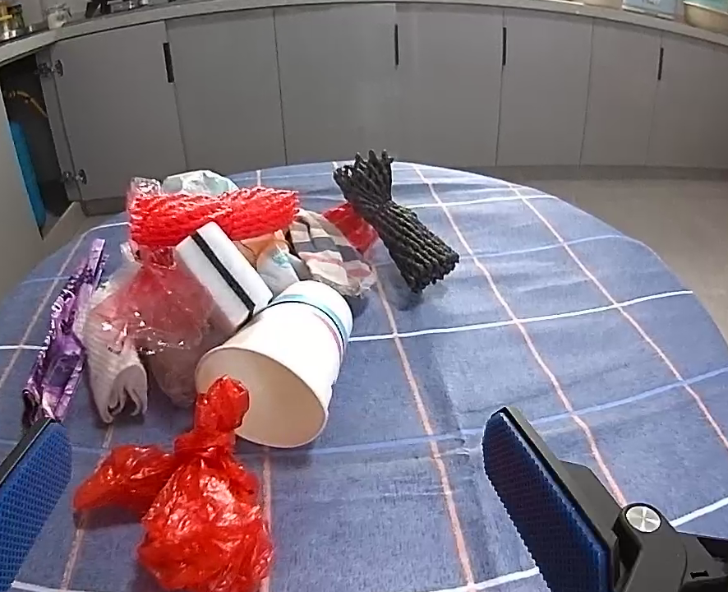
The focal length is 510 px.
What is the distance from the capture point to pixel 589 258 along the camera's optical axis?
414 millimetres

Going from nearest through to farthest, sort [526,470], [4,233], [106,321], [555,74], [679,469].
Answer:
[526,470], [679,469], [106,321], [4,233], [555,74]

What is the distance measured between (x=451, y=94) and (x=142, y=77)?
3.725 feet

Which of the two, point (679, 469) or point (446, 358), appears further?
point (446, 358)

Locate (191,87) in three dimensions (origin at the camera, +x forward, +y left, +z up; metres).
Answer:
(1.615, 0.592, 0.741)

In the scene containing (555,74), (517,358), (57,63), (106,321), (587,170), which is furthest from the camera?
(587,170)

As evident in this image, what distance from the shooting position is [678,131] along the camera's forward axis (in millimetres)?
2033

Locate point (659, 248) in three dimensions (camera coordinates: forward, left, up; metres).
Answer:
(1.635, -1.097, 0.156)

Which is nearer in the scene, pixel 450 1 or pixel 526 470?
pixel 526 470

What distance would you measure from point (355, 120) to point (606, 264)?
1.541 meters

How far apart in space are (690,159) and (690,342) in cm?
242.4

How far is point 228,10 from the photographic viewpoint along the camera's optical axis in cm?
148.1

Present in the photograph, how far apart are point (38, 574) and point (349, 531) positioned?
147 mm

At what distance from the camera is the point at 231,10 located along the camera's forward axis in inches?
58.39

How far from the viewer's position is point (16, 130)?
138.0 centimetres

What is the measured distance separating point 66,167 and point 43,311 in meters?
1.679

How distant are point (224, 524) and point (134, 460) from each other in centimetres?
6.7

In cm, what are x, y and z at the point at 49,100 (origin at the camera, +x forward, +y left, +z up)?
(150.7, 113.1, 72.5)

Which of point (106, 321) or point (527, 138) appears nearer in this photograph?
point (106, 321)

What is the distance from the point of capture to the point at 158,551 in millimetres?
162

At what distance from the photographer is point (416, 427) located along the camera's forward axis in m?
0.275

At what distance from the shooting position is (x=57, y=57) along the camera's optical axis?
1.426m

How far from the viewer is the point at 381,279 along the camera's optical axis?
39.8 cm
